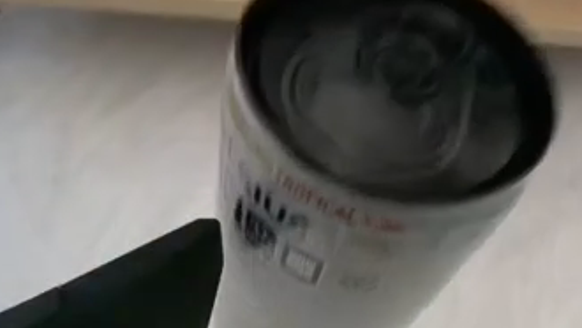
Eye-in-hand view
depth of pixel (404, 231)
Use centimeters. Depth: 8.7 cm.
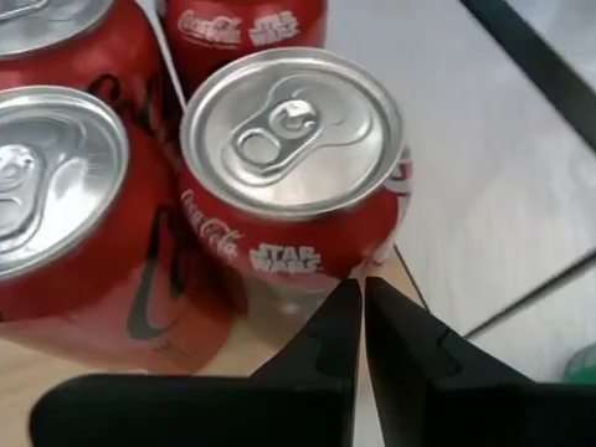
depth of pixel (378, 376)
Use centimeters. Depth: 8.3 cm.
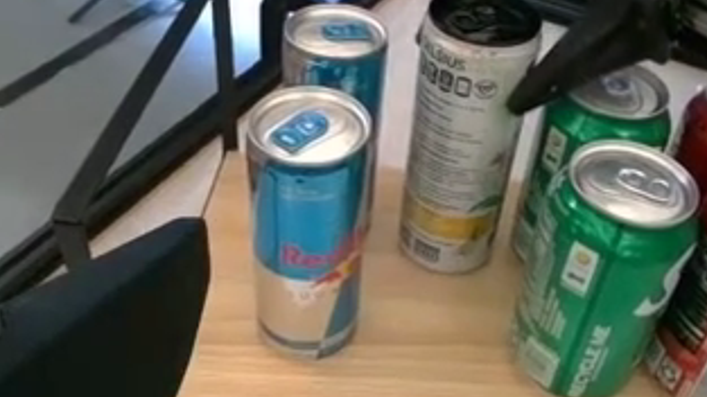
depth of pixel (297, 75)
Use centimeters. Depth: 35.3 cm.
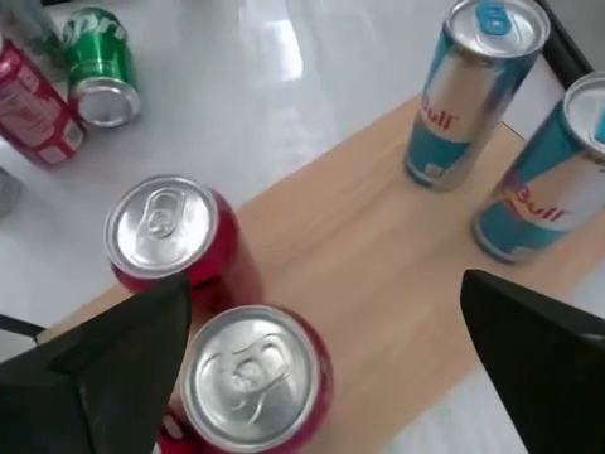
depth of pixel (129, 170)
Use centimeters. Depth: 40.2 cm.
